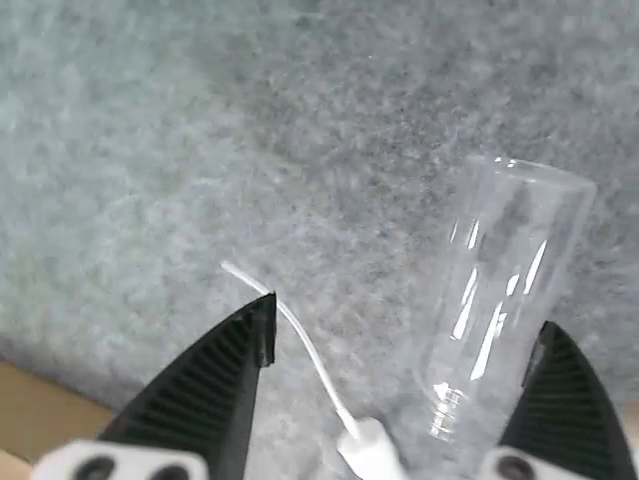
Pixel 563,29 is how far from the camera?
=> 14.7 centimetres from the camera.
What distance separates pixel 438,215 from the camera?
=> I'd say 17.8 centimetres.
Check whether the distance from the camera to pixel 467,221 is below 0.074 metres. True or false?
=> false
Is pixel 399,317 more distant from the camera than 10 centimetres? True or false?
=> true
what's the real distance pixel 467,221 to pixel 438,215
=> The distance is about 1.1 centimetres.
